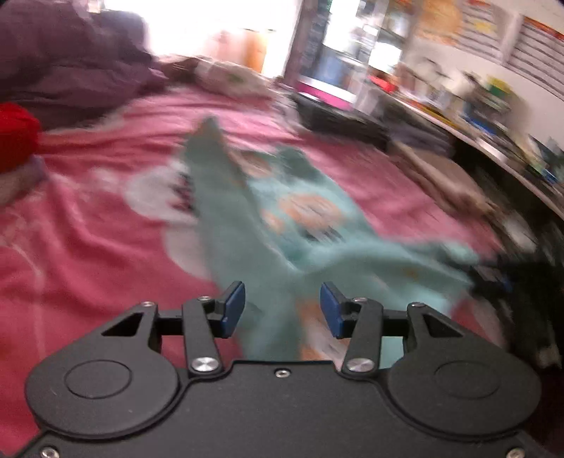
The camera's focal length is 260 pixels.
Q1. Need depth of point (x=157, y=48) from the camera. Roughly is fine. Say it as you would aloud.
A1. Two hundred thirty-six centimetres.

Q2. In this picture, how far from the camera is point (x=434, y=33)? Roughly is fine. Say it as you would aloud.
A2. One hundred twenty-eight centimetres.

Q3. Point (x=217, y=20) from point (x=298, y=52), distance? Roughly is fine. Say it as you would aloud.
A3. One hundred fifty-five centimetres.

Q4. In this image, which is closer: point (x=298, y=52) or point (x=81, y=279)?
A4. Point (x=81, y=279).

Q5. Camera-to-point (x=217, y=20) range? Roughly is fine. Say it as you would aloud.
A5. Two hundred forty-nine centimetres.

Q6. How far is point (x=337, y=48) away from point (x=434, y=33)? Roughly is fine. Say it as you would aloud.
A6. Eighty-four centimetres.

